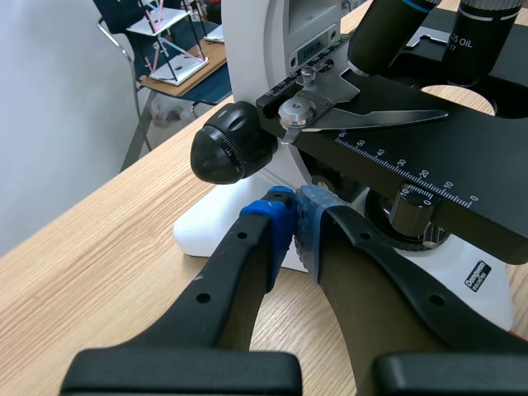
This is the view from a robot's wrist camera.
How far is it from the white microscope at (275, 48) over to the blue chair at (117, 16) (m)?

About 1.129 meters.

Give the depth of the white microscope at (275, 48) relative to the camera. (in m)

About 0.192 meters.

